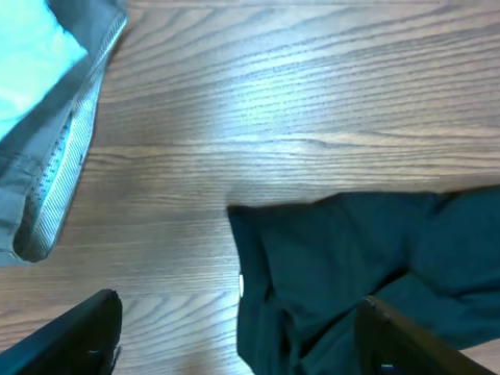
Operator: Is the black garment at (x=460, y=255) less than 89 centimeters from where the fingers end? Return JSON.
Robot: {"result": true}
